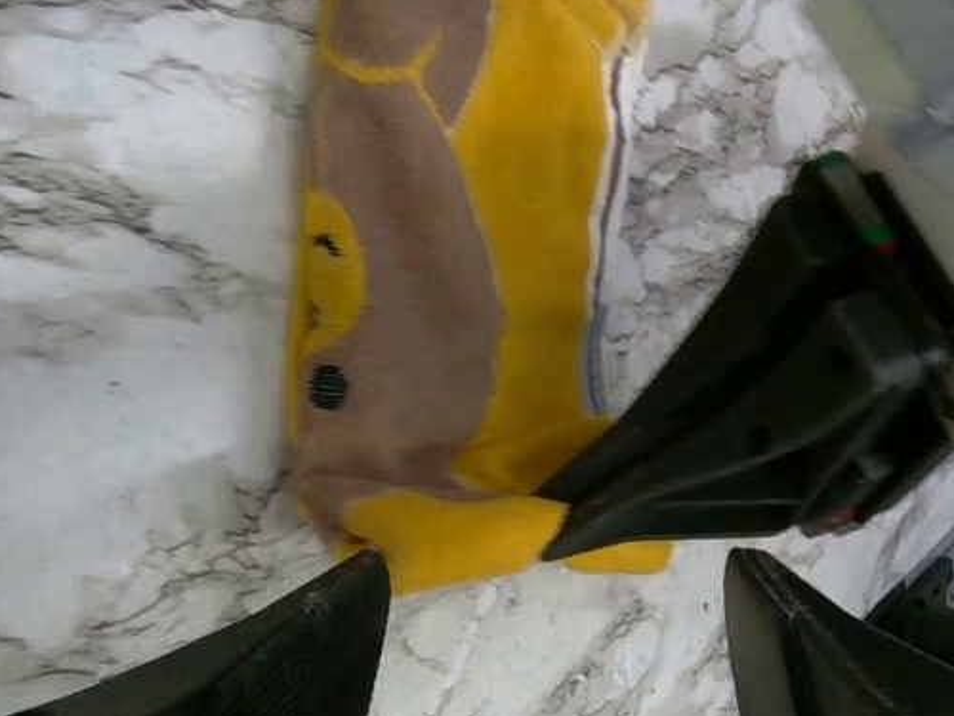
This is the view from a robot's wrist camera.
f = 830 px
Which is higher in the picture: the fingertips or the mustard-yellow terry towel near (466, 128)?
The mustard-yellow terry towel near (466, 128).

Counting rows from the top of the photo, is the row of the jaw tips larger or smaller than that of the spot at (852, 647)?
Smaller.

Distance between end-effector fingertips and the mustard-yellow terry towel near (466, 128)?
168 millimetres.

